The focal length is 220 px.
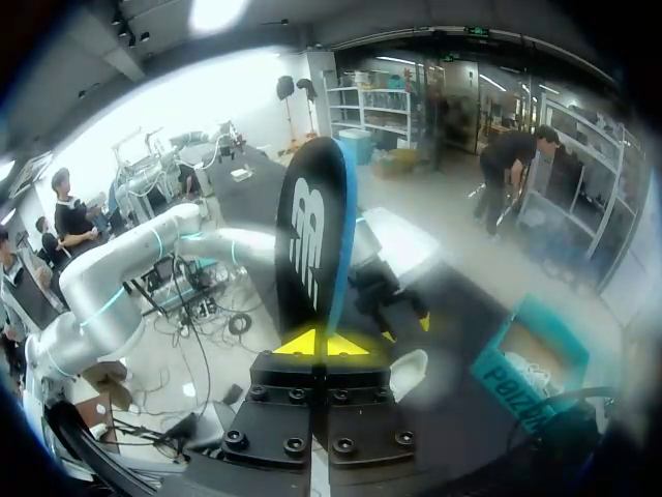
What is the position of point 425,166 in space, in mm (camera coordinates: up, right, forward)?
(1418, 1697, 3177)

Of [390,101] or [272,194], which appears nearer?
[272,194]

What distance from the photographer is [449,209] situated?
2456 mm

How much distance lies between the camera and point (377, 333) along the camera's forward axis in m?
0.64

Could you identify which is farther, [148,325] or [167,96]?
[167,96]

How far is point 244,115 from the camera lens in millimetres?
3508

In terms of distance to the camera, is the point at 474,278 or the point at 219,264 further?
the point at 219,264

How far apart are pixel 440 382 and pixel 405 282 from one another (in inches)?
14.69

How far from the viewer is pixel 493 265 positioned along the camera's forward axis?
167.8 centimetres

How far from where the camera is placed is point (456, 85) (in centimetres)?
330.9

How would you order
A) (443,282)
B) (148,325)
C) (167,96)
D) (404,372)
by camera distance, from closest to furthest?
(404,372) < (443,282) < (148,325) < (167,96)

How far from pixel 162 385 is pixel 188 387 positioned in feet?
0.97

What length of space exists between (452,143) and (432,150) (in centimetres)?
200.2

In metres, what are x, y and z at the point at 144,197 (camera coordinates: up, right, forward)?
(0.470, -1.569, 1.385)

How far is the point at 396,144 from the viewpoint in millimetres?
3480

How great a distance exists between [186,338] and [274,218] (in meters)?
1.32

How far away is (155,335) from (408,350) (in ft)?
7.04

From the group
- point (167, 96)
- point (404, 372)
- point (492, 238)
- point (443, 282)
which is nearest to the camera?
point (404, 372)

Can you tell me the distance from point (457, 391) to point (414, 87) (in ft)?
11.91

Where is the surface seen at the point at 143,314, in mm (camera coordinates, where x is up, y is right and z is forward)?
(-676, -1936, 1670)

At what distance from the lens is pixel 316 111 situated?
4326mm

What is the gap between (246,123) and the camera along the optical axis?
3650mm

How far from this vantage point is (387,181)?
318.2 cm
